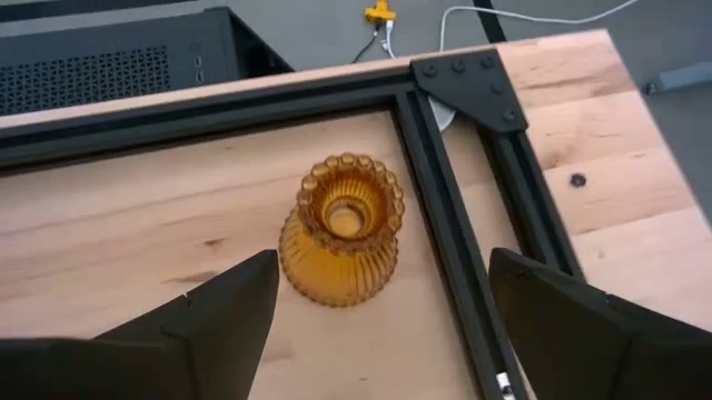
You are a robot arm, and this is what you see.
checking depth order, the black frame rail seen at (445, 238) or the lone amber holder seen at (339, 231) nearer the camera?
The lone amber holder
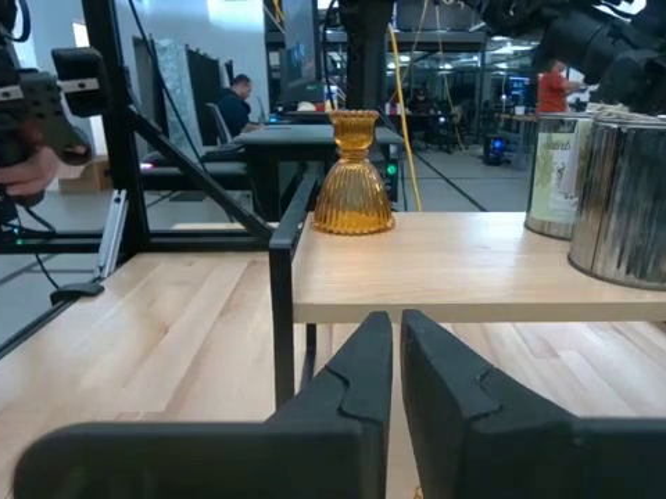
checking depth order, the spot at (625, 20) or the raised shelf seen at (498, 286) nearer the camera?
The raised shelf seen at (498, 286)
